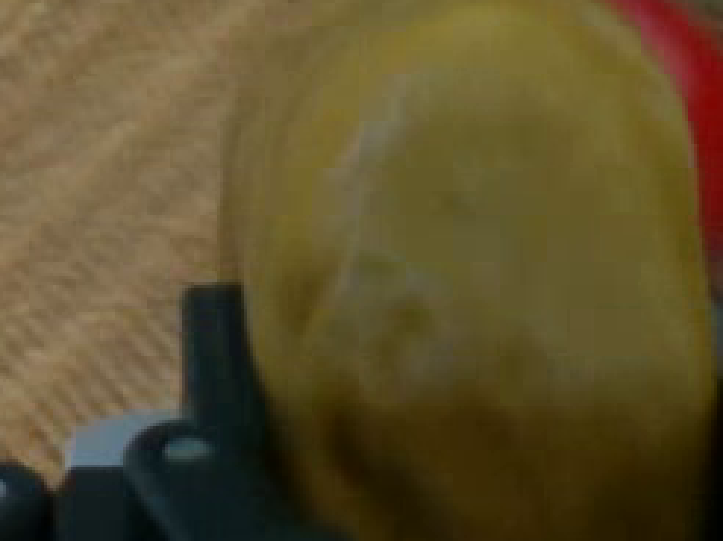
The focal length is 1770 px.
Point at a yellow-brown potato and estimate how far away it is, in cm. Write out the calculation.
Location: (465, 251)
Edges: (251, 332), (704, 279)
Apparent size = √((704 - 251)² + (332 - 279)²) = 456 px
Actual size ≈ 4.0 cm
Depth = focal length · actual size / apparent size = 1770 · 4.0 / 456 = 15.5 cm
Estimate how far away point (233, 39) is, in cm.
43.6
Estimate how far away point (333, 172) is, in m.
0.16
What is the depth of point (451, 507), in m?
0.15
